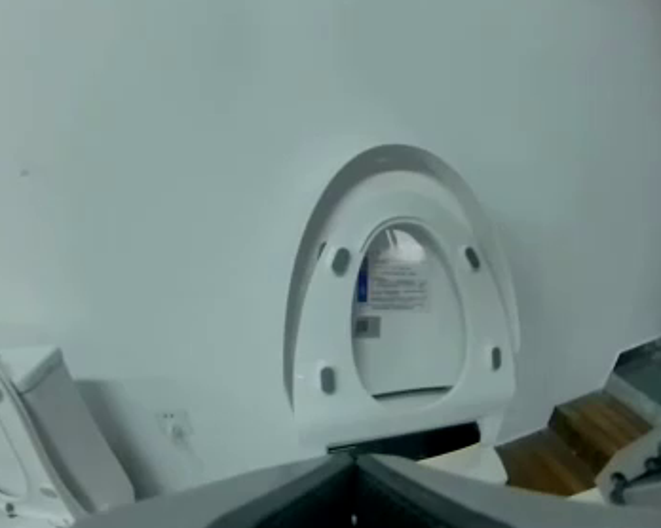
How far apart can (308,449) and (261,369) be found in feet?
0.783

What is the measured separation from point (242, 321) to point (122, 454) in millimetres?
553

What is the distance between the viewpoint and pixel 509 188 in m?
0.591

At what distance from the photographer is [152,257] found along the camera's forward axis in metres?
0.508

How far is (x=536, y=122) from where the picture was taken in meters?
0.564

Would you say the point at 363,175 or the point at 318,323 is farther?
the point at 363,175

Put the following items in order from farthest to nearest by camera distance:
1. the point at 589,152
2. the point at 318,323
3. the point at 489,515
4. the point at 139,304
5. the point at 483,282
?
the point at 589,152, the point at 139,304, the point at 483,282, the point at 318,323, the point at 489,515

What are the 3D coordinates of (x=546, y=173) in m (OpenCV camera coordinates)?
(0.521, -0.243, 0.596)

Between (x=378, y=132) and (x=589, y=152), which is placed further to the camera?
(x=589, y=152)

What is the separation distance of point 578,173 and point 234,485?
0.935m

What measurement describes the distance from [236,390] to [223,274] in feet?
0.885

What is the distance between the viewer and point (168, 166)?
47.9cm

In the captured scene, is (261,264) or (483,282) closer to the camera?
(483,282)

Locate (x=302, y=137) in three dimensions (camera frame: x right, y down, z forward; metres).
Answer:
(-0.051, -0.226, 0.506)

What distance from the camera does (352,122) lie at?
51.2 centimetres

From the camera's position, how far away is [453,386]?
46.3 cm

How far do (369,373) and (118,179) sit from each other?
578 millimetres

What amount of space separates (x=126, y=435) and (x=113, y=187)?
0.597 m

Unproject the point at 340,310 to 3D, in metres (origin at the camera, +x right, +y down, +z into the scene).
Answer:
(0.015, 0.069, 0.419)

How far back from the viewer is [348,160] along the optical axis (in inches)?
17.67

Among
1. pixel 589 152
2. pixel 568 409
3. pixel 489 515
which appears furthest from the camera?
pixel 568 409

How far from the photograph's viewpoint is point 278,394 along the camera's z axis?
0.613 meters

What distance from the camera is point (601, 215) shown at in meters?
0.658
